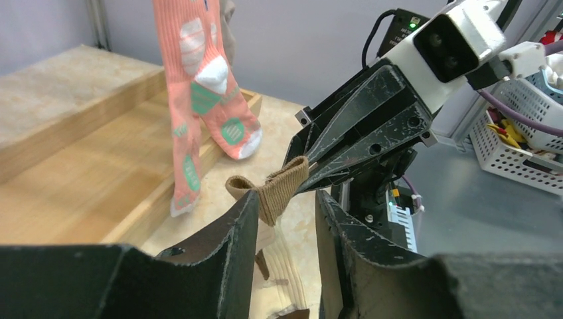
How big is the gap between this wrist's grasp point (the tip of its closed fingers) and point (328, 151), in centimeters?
7.4

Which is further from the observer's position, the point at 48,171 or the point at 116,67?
the point at 116,67

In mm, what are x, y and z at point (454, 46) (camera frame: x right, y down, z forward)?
(106, -71, 180)

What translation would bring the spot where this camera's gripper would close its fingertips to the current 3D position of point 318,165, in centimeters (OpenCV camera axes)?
(2.3, -1.5, 5.9)

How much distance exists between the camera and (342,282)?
0.067 meters

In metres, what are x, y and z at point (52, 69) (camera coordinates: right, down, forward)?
(-0.527, -0.203, 0.638)

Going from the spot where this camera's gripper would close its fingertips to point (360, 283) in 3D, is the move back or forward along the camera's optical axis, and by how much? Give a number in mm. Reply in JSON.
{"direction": "back", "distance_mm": 97}

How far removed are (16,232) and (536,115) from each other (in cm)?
90.8

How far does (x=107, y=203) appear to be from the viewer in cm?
40.8

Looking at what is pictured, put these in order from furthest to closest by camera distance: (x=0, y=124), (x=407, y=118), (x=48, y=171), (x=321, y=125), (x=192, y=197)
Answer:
(x=0, y=124), (x=48, y=171), (x=192, y=197), (x=321, y=125), (x=407, y=118)

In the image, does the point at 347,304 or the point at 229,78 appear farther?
the point at 229,78

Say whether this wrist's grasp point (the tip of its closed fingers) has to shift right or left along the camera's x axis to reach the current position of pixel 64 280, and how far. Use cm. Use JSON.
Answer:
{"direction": "left", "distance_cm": 2.5}

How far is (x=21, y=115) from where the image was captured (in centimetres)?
50.7

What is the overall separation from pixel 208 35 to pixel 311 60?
0.435 meters

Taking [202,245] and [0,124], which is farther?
[0,124]

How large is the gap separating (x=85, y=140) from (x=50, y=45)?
37.7 centimetres

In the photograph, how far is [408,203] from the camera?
21.31 inches

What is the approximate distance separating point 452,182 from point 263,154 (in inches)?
16.34

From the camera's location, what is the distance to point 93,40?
0.796 metres

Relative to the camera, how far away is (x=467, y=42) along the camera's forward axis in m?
0.171

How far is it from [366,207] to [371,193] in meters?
0.028

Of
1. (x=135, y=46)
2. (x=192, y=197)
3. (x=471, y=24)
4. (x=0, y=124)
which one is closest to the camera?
(x=471, y=24)

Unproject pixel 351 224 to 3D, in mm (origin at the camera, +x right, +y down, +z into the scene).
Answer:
(22, 22, 97)

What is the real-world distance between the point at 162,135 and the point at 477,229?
0.610 meters

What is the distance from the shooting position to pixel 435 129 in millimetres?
773

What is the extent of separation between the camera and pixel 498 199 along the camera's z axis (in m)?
0.604

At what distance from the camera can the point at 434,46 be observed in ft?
0.625
